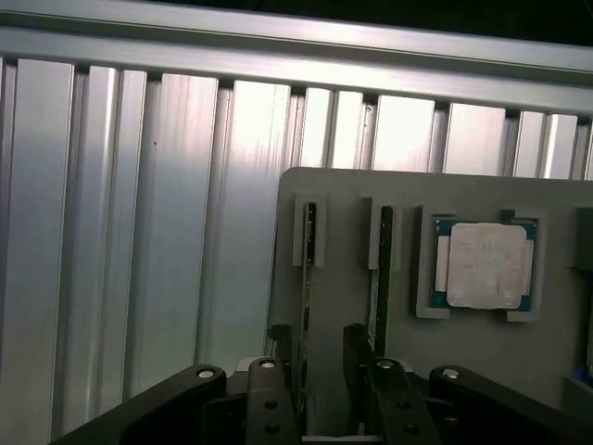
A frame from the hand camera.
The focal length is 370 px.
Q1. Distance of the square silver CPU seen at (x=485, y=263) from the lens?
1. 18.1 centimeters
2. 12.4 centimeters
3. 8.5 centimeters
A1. 1. 18.1 centimeters

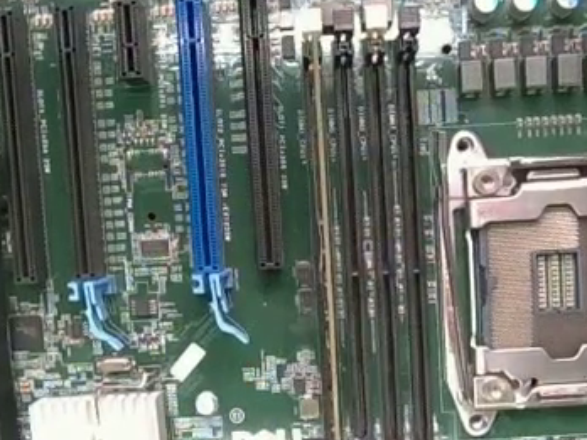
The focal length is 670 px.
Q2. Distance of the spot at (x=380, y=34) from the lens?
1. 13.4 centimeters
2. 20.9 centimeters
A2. 2. 20.9 centimeters

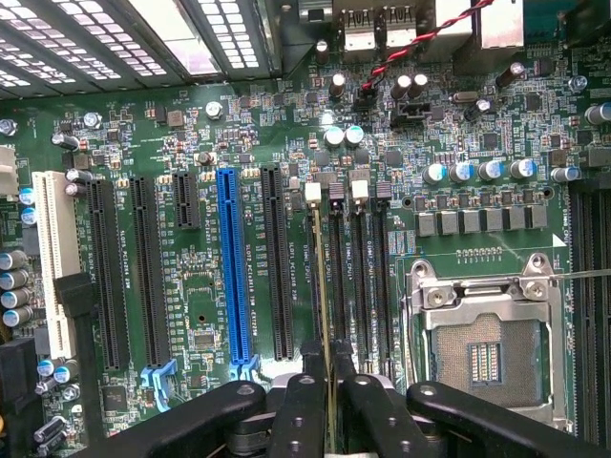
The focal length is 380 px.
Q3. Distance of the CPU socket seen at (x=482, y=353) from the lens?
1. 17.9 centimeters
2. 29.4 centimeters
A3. 1. 17.9 centimeters

